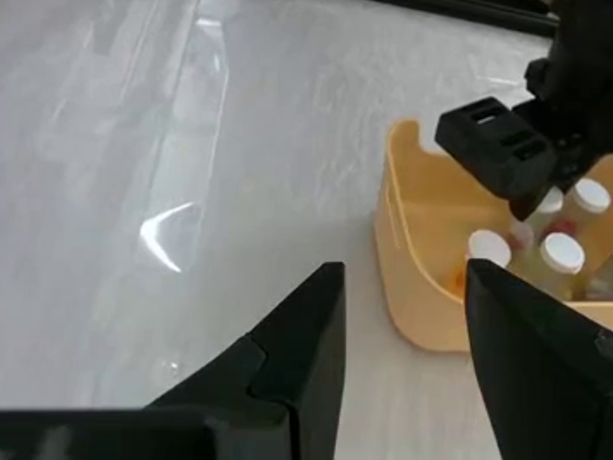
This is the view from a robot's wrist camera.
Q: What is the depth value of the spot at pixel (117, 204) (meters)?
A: 0.372 meters
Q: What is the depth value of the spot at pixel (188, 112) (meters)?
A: 0.438 meters
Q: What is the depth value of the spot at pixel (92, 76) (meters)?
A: 0.445 meters
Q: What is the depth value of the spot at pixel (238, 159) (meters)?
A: 0.415 meters
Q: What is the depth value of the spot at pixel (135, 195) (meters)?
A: 0.380 meters
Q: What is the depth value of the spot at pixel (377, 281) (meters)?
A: 0.369 meters
